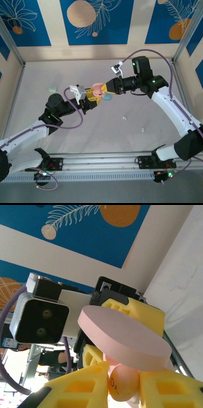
For this image, determine the depth of the earbud seen at x=124, y=380.
Options: 8 centimeters | 5 centimeters | 3 centimeters
8 centimeters
